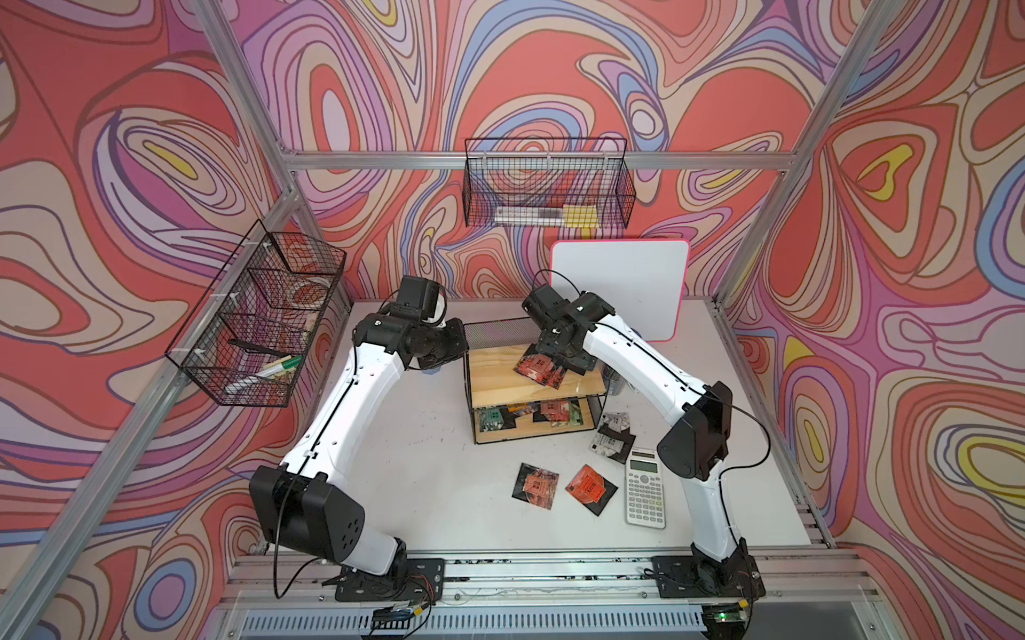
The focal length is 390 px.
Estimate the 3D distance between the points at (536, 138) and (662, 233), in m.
0.441
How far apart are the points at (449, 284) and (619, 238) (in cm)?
52.2
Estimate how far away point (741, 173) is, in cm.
96.0
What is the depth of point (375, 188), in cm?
98.0
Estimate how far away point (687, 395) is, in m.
0.527
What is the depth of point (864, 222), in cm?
74.6
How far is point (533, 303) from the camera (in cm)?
69.9
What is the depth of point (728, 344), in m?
1.143
